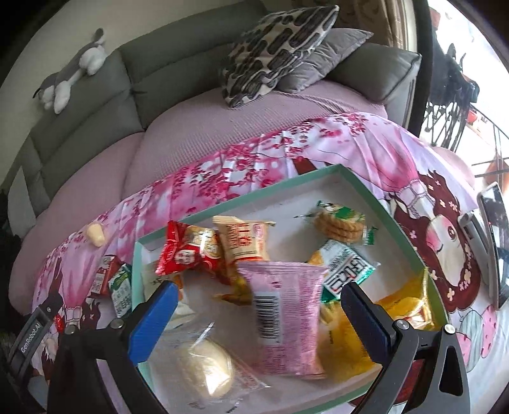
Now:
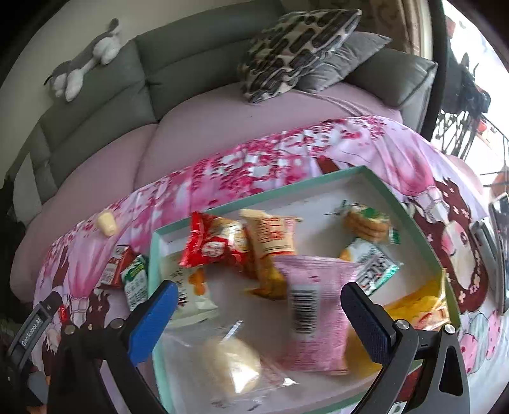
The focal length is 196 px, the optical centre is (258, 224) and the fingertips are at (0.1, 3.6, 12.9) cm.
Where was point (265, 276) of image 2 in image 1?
[234, 282]
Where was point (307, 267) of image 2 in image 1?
[270, 272]
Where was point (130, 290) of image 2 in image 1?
[116, 298]
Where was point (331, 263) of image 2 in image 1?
[296, 267]
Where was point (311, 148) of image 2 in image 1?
[289, 150]
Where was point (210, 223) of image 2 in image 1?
[183, 231]
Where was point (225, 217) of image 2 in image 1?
[197, 225]
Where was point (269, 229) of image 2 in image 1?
[238, 234]
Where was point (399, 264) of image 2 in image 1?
[376, 265]
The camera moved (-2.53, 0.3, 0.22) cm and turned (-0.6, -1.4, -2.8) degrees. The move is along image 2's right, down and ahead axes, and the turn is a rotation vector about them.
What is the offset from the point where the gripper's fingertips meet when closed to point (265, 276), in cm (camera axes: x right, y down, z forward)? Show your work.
Same point in image 1: (234, 282)
Lens distortion: small
Without the rotation = (234, 282) rotated by (0.6, 1.4, 2.8) degrees = (236, 278)
Parallax in x = 236 - 265 = -29 px
Pixels from centre = 236 - 258 = -22 px
Depth = (focal length * move right - pixels from centre * move ahead) / parallax = (196 * (-2.53) - (-22) * 0.22) / (-29) = (-495.88 - (-4.84)) / (-29) = -491.04 / (-29) = 16.9 cm
Right of the camera = (x - centre x) * depth / focal length = (265 - 258) * 16.9 / 196 = 0.6 cm
Down from the camera = (y - centre y) * depth / focal length = (276 - 224) * 16.9 / 196 = 4.5 cm
Offset = (right, down, depth) - fingertips = (0.6, 4.5, 16.9) - (0.1, 3.6, 12.9) = (0.5, 0.9, 4.0) cm
Would closing now pinch that exact spot? no
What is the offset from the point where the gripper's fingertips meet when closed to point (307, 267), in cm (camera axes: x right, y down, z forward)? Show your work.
Same point in image 1: (270, 272)
Lens distortion: small
Without the rotation = (270, 272) rotated by (0.6, 1.4, 2.8) degrees = (272, 271)
Parallax in x = 272 - 307 = -35 px
Pixels from centre = 272 - 258 = 14 px
Depth = (focal length * move right - pixels from centre * move ahead) / parallax = (196 * (-2.53) - 14 * 0.22) / (-35) = (-495.88 - 3.08) / (-35) = -498.96 / (-35) = 14.3 cm
Right of the camera = (x - centre x) * depth / focal length = (307 - 258) * 14.3 / 196 = 3.6 cm
Down from the camera = (y - centre y) * depth / focal length = (267 - 224) * 14.3 / 196 = 3.1 cm
Offset = (right, down, depth) - fingertips = (3.6, 3.1, 14.3) - (0.1, 3.6, 12.9) = (3.5, -0.5, 1.4) cm
Would closing now pinch that exact spot? maybe
